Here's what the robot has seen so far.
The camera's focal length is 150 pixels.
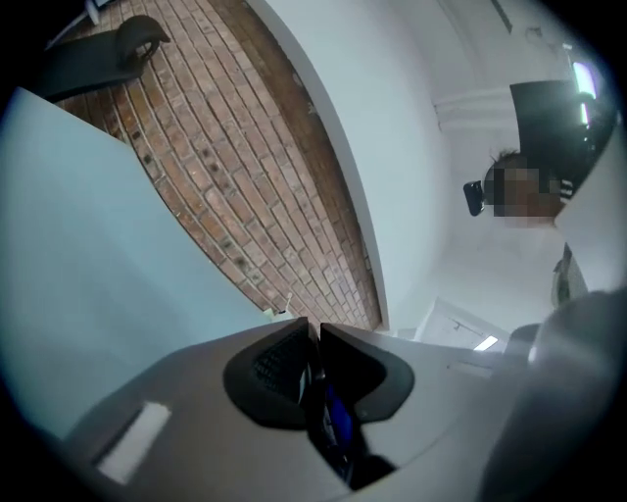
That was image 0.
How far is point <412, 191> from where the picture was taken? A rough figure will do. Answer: It's 83 centimetres away.
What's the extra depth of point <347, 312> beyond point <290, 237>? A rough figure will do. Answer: Point <347, 312> is 42 centimetres farther back.
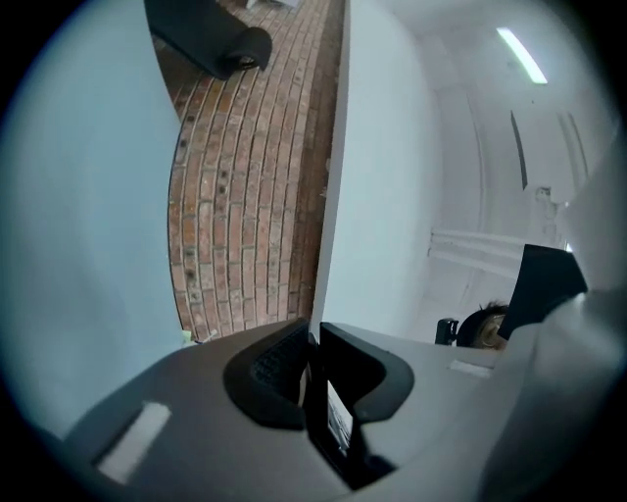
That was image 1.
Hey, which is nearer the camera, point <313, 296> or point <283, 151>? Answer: That's point <283, 151>.
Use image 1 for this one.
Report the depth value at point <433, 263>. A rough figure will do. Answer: Close to 145 centimetres.
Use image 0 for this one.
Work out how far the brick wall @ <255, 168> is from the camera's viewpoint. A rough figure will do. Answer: Depth: 49 centimetres.
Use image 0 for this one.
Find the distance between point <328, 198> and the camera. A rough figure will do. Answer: Depth: 69 centimetres.
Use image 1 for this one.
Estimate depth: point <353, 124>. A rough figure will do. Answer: 58 centimetres.
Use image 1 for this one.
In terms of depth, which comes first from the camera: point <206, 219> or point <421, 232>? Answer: Going with point <206, 219>.
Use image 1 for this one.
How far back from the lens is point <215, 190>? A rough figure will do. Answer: 49 centimetres or so.
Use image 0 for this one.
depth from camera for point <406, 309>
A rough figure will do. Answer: About 140 centimetres.
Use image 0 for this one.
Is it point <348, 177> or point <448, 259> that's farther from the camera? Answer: I think point <448, 259>.
